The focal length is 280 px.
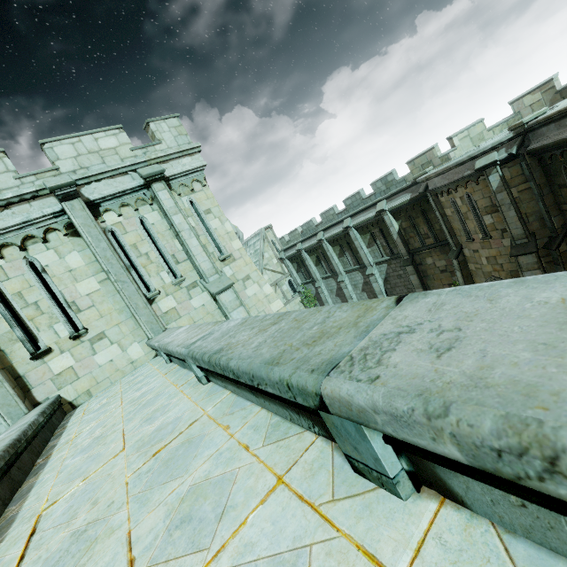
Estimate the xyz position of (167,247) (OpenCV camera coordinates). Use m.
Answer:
(-4.02, -1.25, 9.86)

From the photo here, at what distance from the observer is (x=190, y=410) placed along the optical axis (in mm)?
3303

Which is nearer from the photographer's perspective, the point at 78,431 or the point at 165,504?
the point at 165,504

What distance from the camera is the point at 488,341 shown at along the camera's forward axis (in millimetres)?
927

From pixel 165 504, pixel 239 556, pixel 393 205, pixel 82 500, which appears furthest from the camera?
pixel 393 205

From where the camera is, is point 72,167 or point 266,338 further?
point 72,167

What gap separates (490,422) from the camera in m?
0.68

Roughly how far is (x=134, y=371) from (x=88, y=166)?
21.2 ft

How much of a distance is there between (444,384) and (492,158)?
1529 cm

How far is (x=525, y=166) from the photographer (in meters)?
11.9

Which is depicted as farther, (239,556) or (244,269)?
(244,269)

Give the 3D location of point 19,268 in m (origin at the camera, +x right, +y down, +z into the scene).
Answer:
(-7.28, -0.40, 7.80)

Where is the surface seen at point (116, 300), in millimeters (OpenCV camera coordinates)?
(-5210, 539, 8844)

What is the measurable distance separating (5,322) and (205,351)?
7.91 m

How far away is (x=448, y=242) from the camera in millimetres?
18641

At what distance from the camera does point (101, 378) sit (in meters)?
8.27

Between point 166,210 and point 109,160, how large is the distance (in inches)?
88.1

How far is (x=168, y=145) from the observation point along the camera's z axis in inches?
401

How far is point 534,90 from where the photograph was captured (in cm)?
1698

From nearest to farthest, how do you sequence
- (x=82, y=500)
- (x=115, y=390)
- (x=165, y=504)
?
(x=165, y=504), (x=82, y=500), (x=115, y=390)

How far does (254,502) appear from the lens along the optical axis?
1.59m

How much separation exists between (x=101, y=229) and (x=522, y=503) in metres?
10.0

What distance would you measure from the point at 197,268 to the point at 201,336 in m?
6.25
